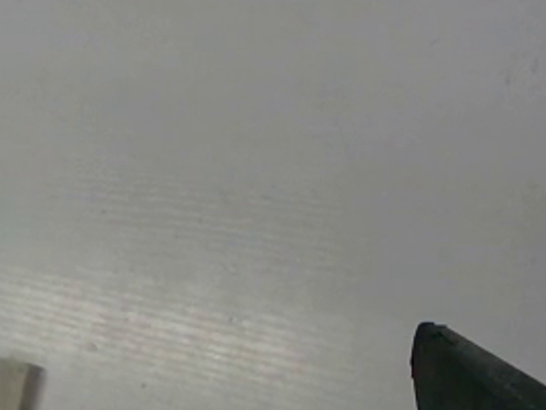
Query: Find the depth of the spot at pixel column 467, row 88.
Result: approximately 37.4 cm
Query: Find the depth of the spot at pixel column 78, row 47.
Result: approximately 42.4 cm
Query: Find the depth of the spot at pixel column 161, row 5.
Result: approximately 42.1 cm
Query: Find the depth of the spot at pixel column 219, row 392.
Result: approximately 35.6 cm
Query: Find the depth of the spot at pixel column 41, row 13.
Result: approximately 43.7 cm
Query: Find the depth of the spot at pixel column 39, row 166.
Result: approximately 40.9 cm
